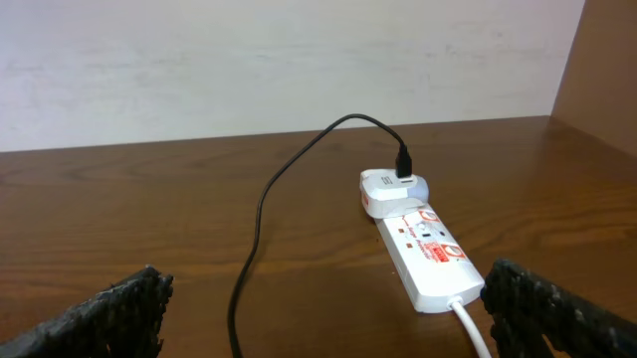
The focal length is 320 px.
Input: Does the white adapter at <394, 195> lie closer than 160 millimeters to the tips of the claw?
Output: No.
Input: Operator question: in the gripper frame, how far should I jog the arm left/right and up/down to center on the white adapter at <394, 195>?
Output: Right 81 millimeters, down 85 millimeters.
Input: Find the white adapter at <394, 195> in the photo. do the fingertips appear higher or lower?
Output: Lower.
